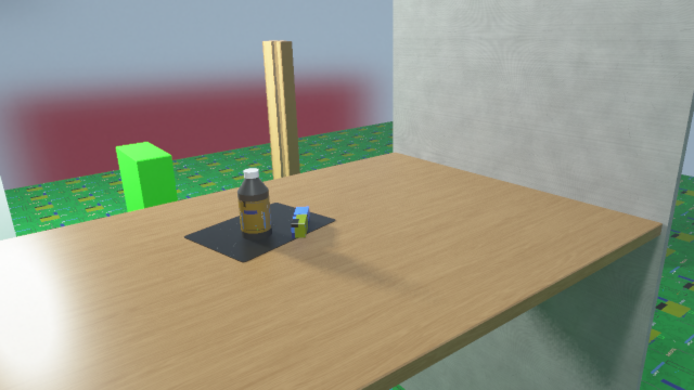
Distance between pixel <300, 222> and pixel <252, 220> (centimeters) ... 10 centimetres
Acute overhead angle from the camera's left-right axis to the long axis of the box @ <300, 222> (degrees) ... 89°
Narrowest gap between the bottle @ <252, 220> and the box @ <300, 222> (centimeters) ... 5 centimetres
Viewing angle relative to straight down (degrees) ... 71°
